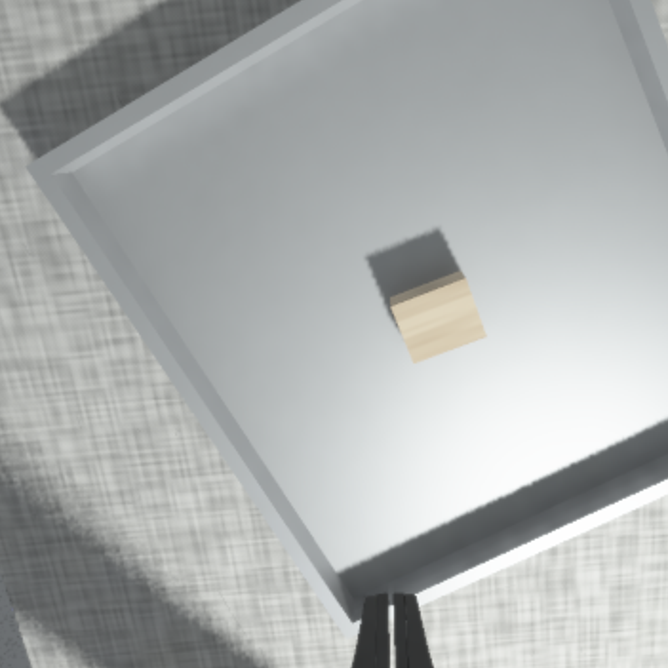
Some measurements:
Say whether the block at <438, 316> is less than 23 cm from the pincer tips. yes
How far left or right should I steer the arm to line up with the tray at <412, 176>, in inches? 0.4 in right
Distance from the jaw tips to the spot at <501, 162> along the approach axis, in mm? 168 mm
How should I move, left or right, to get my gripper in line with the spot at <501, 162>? right
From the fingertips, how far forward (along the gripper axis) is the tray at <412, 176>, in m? 0.168 m
